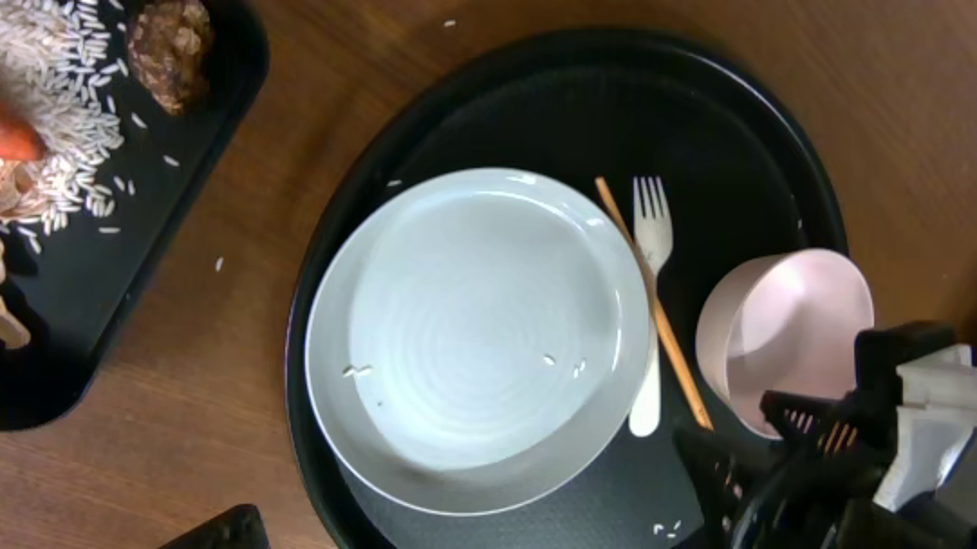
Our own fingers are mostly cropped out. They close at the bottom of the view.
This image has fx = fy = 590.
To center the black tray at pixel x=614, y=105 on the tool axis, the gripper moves 0.031 meters to the right and 0.039 meters up.
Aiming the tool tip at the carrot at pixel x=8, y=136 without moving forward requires 0.207 meters to the left and 0.040 meters up.
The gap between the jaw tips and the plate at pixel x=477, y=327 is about 0.233 meters.
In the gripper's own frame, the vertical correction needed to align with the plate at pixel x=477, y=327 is 0.070 meters down.
